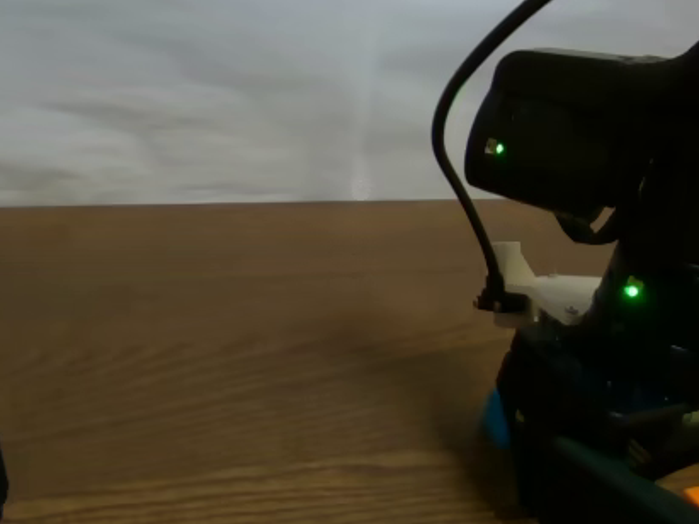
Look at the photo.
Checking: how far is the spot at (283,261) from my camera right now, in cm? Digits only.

53.3

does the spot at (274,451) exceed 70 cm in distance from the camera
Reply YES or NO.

NO.

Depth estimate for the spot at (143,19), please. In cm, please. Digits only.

51.4

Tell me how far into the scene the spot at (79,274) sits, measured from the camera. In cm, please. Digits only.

45.7

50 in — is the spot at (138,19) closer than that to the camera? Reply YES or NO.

YES.

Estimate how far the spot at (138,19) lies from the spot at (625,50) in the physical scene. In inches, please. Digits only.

22.0

